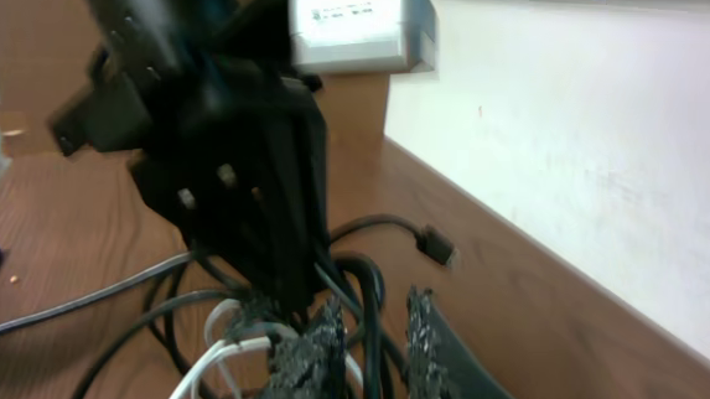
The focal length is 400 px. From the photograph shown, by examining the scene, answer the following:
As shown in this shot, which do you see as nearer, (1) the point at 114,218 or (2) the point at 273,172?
(2) the point at 273,172

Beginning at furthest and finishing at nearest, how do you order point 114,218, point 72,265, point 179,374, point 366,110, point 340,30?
point 366,110, point 114,218, point 72,265, point 179,374, point 340,30

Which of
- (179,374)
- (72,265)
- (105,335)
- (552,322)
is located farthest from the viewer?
(72,265)

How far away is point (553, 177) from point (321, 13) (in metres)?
0.580

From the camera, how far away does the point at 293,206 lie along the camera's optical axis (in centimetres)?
15.6

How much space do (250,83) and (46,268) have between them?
515mm

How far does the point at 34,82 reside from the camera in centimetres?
75.5

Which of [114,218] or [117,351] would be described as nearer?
[117,351]

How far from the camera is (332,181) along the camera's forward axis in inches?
31.19

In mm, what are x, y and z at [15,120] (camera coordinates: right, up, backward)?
(-645, 150, -774)

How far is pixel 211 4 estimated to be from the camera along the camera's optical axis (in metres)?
0.159

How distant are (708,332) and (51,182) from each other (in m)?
0.980

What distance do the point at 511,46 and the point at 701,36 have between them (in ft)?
0.915

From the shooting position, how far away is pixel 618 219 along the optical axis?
1.720 feet

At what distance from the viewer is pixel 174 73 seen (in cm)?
12.6

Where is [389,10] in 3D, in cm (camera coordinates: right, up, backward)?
(1.0, 5.6, -11.8)

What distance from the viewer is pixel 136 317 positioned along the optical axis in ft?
1.460

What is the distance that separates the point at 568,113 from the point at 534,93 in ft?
0.230

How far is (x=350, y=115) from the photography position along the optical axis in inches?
40.24

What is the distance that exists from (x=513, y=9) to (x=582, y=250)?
1.314 feet

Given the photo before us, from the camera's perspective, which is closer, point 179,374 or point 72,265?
point 179,374

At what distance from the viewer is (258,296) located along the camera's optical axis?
0.172 metres

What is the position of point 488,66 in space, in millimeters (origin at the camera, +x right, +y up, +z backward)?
(242, 240, -710)
